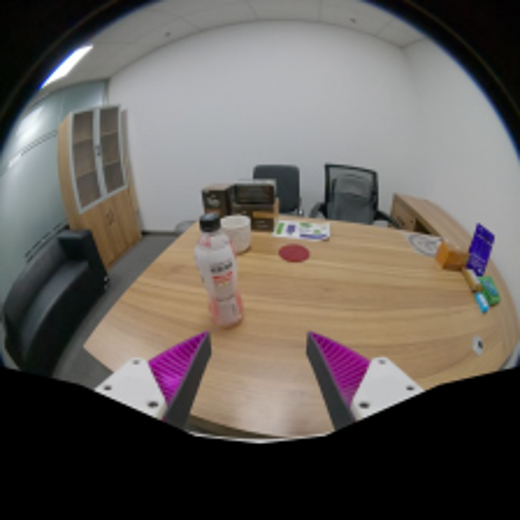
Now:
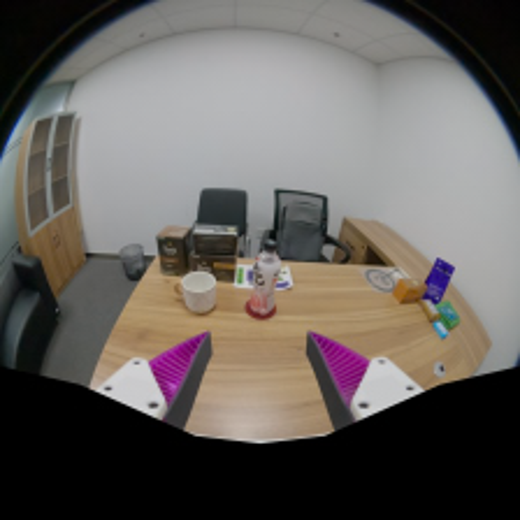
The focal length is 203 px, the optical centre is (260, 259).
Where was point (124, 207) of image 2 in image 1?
[179, 187]
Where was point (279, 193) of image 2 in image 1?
[329, 168]
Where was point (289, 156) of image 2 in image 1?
[337, 134]
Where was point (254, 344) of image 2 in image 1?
[280, 281]
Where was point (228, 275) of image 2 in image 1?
[267, 224]
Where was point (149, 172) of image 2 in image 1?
[203, 153]
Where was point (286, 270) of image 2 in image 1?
[326, 226]
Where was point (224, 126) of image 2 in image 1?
[270, 107]
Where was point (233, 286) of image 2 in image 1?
[271, 235]
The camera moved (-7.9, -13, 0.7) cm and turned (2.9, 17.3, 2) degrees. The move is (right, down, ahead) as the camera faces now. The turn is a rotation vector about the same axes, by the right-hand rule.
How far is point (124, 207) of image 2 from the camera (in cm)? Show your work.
In image 1: (179, 187)
Lens distortion: too large to triangulate
Estimated depth ≈ 168.0 cm
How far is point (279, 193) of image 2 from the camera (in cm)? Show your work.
In image 1: (329, 168)
Lens distortion: too large to triangulate
Estimated depth ≈ 143.8 cm
